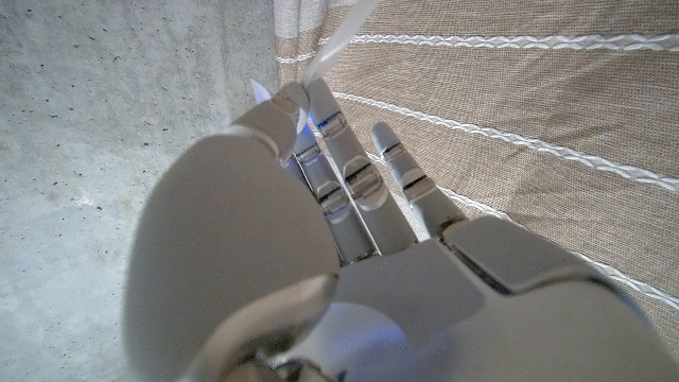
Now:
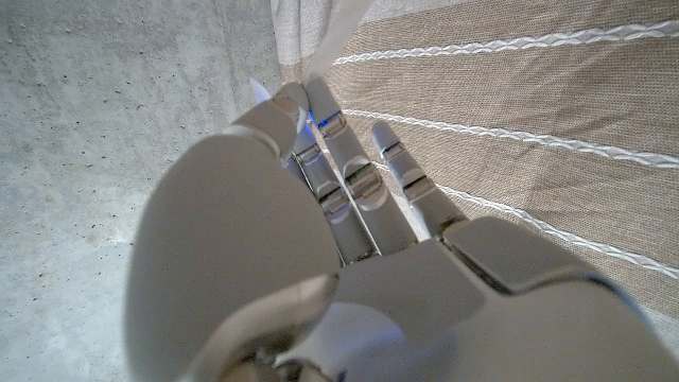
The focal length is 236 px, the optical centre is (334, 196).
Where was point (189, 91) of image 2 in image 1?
[174, 50]
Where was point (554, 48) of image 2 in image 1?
[555, 51]
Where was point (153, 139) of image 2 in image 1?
[130, 97]
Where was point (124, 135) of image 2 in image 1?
[97, 87]
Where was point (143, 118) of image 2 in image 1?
[120, 72]
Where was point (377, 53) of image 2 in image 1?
[378, 36]
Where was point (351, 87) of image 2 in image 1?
[348, 69]
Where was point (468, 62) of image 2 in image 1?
[469, 56]
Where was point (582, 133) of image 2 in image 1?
[571, 140]
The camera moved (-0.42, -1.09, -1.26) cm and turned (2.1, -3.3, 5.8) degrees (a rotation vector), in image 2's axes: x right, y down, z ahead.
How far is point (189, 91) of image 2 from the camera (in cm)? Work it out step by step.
Same point in image 1: (174, 50)
Lens distortion: small, but non-square pixels can throw off triangulation
Depth ≈ 60.9 cm
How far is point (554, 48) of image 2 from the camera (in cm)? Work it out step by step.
Same point in image 1: (555, 51)
Lens distortion: small, but non-square pixels can throw off triangulation
Depth ≈ 28.4 cm
